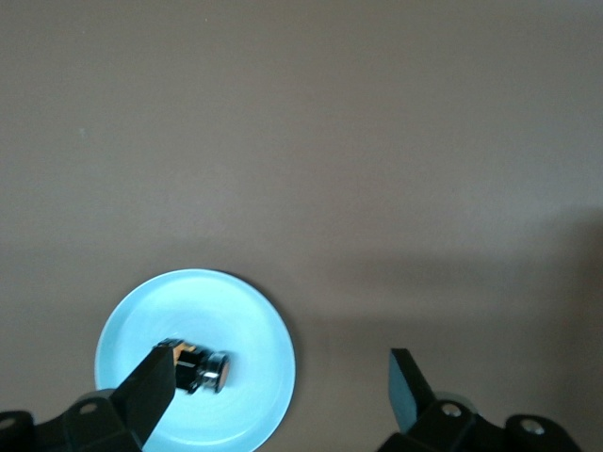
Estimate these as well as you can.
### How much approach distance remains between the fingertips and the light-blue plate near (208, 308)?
Approx. 18.6 cm

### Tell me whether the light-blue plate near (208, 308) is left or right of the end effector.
Left

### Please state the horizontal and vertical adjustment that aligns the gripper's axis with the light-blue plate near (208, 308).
Left: 8.3 cm and down: 3.0 cm

